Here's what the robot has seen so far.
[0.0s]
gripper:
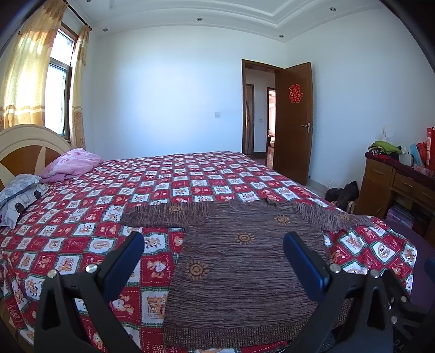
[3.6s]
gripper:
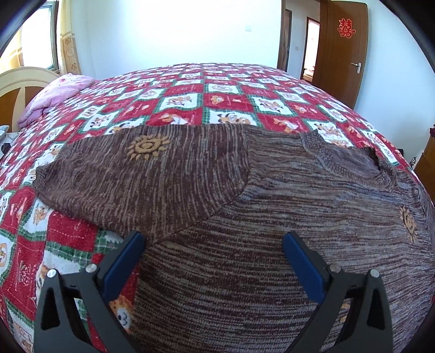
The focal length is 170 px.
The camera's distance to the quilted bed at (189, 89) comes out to 35 cm.
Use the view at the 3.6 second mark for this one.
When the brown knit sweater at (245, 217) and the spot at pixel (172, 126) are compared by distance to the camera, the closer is the brown knit sweater at (245, 217).
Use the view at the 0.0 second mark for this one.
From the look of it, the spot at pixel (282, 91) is 251 cm from the camera.
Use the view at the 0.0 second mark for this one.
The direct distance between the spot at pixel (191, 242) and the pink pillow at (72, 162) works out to 132 cm.
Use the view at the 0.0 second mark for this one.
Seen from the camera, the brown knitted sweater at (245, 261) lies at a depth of 36 cm.
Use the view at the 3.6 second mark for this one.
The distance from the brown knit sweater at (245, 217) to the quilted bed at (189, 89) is 35 cm.
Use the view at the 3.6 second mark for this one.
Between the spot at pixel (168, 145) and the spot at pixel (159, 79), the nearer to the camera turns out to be the spot at pixel (168, 145).
